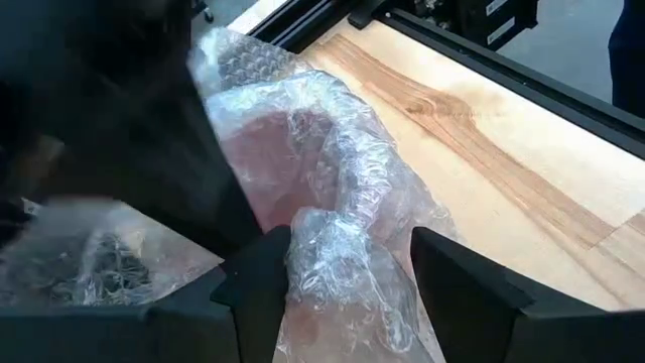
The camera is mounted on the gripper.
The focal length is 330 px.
> to get to the bubble wrap @ <355, 230>, which way does the gripper go and how far on each axis
No need to be exact.
1 millimeter left, then 7 millimeters up, then 5 millimeters back
